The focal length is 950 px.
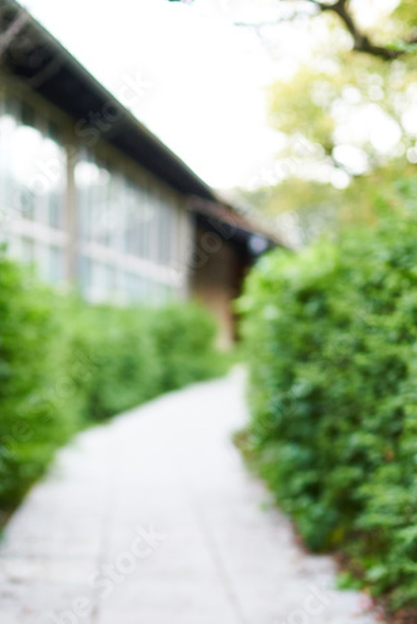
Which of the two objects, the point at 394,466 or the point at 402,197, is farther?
the point at 402,197

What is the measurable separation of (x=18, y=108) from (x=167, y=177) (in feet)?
32.0

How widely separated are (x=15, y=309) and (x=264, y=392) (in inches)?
105

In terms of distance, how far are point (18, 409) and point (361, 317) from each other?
297cm

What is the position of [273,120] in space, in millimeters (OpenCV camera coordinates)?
(1751, -5182, 27236)

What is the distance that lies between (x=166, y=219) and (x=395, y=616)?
20196mm

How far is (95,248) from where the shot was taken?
18756 millimetres

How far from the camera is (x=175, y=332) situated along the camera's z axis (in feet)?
70.1

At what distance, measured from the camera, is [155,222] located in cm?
2402

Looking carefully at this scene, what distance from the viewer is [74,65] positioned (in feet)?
42.2

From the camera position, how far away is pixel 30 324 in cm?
805

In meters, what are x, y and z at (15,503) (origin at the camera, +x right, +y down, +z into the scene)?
(-1.83, 1.81, 8.80)

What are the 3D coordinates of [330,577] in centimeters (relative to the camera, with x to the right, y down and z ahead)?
(87, 187, 665)

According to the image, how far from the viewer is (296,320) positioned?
801cm

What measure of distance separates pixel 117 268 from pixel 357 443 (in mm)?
14740

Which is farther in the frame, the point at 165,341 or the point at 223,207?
the point at 223,207

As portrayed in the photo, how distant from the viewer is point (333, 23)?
1532 centimetres

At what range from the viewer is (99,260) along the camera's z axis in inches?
754

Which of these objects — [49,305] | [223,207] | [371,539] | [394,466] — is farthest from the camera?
[223,207]

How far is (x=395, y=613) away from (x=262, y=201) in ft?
100

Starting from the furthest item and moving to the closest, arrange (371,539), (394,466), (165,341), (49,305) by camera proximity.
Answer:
(165,341), (49,305), (371,539), (394,466)

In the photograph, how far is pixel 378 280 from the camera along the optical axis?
6387 millimetres

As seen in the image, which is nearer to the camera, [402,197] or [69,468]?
[402,197]
